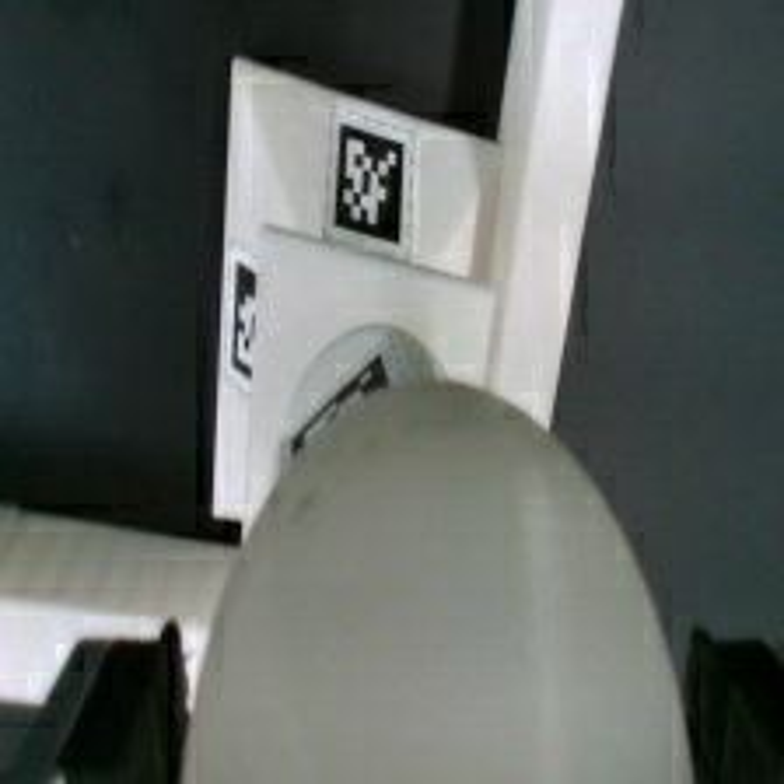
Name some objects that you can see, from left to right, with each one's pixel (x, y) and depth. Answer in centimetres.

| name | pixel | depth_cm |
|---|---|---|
| white rectangular bar | [64, 582] | 17.5 |
| white rectangular bar | [561, 50] | 15.4 |

